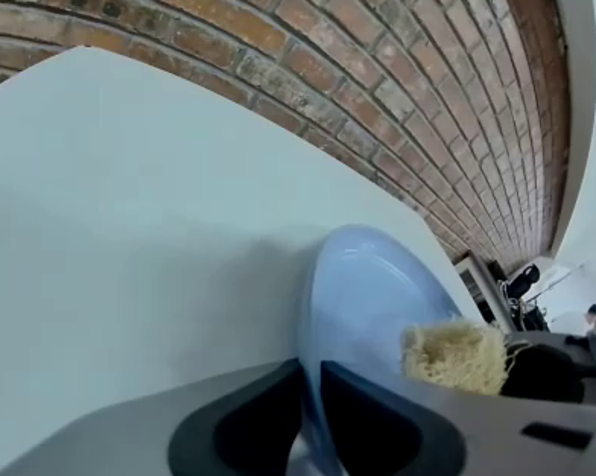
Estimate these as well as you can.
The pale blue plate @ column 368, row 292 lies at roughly 18.4 cm from the camera.
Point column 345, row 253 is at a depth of 18.3 cm.
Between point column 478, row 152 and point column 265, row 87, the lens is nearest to point column 265, row 87.
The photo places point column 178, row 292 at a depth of 11.3 cm.
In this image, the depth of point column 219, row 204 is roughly 17.3 cm.
